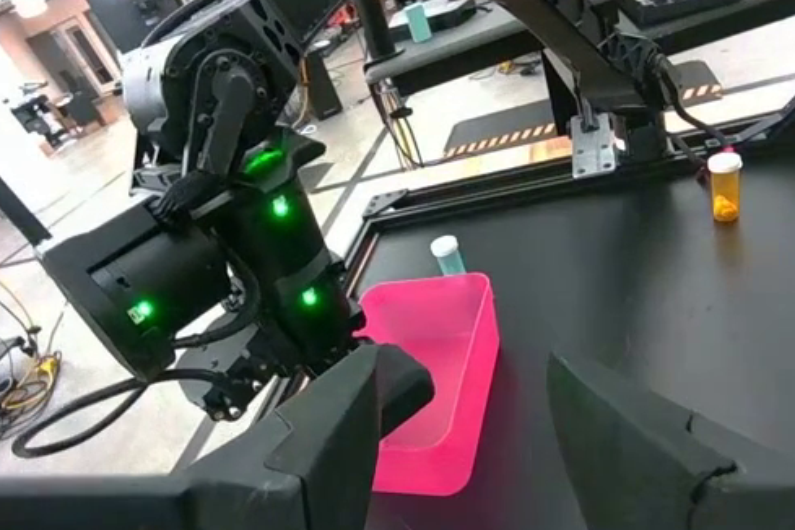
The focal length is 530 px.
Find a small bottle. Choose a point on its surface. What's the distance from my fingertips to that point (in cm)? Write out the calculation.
Where the fingertips would meet: at (467, 368), depth ≈ 11.0 cm
Small bottle: at (727, 163), depth ≈ 48.6 cm
Forward = object depth - fingertip depth = 48.6 - 11.0 = 37.6 cm
Right of the fingertips ≈ 27.7 cm
Down from the fingertips ≈ -12.4 cm
Total distance = √(forward² + right² + down²) = √(37.6² + 27.7² + (-12.4)²) = 48.3 cm
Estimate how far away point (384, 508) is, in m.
0.394
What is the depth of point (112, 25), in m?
3.351
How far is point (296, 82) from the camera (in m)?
0.266
